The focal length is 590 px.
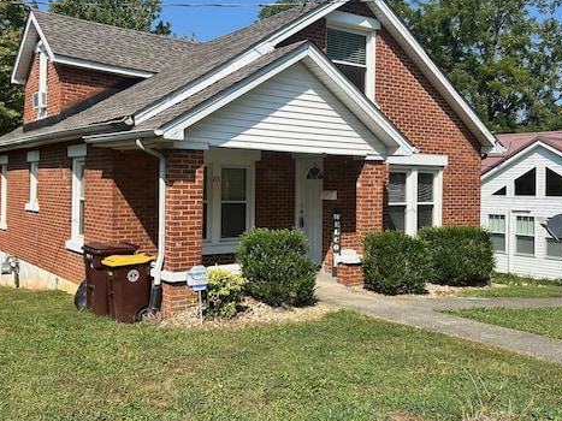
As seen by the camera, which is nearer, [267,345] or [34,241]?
[267,345]

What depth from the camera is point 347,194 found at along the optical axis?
463 inches

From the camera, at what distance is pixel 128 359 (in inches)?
261

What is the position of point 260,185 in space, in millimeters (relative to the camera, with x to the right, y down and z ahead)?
(-423, -515, 12176)

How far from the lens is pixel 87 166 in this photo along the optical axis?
10964 millimetres

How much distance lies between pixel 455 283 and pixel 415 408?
26.1 feet

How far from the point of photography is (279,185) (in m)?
12.5

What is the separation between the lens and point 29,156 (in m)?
14.2

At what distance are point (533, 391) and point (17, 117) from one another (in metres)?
17.5

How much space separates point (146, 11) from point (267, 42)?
31727 mm

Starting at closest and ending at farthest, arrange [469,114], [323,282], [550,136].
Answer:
1. [323,282]
2. [469,114]
3. [550,136]

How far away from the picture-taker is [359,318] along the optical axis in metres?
8.75

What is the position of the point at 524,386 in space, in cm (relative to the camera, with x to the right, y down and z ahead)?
(230, 166, 558)

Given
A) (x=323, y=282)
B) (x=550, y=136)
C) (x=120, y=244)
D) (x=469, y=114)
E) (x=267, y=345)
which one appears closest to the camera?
(x=267, y=345)

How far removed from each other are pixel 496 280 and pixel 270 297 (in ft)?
27.1

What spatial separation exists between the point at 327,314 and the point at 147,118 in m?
4.03

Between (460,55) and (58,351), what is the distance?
44491mm

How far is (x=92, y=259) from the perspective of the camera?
9144 millimetres

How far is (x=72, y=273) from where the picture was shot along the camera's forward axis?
1179 cm

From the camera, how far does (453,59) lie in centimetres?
4582

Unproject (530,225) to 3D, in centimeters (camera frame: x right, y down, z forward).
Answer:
(978, 59, 2296)

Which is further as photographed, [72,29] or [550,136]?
[550,136]
